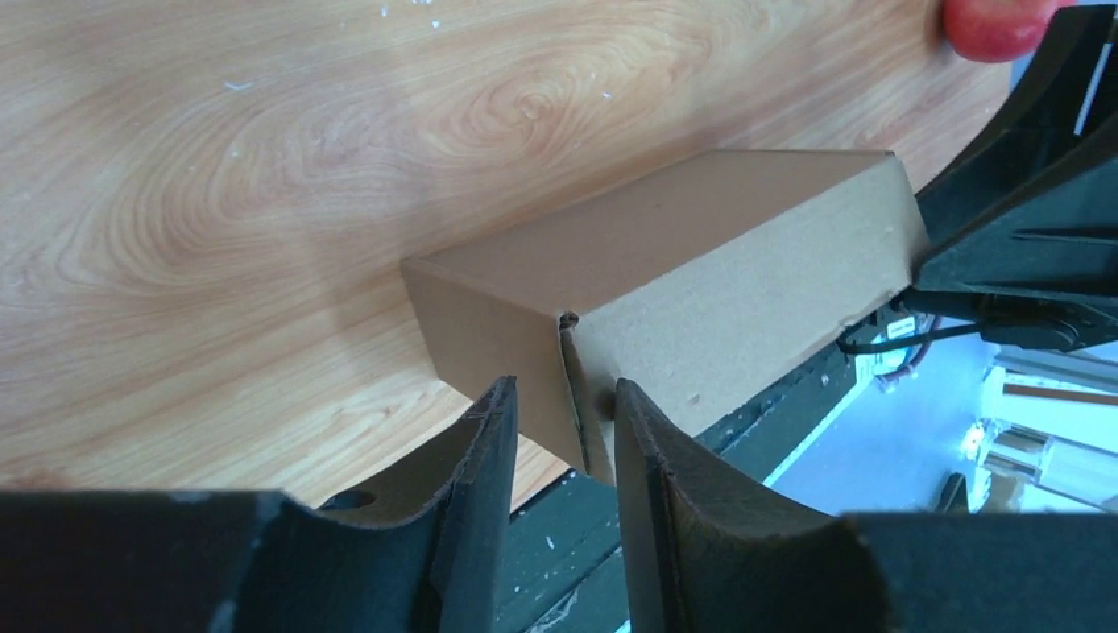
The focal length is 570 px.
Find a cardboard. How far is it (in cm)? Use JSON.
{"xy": [680, 284], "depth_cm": 16.2}
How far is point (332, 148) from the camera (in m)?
0.183
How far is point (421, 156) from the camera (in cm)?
20.1
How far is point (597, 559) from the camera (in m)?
0.307
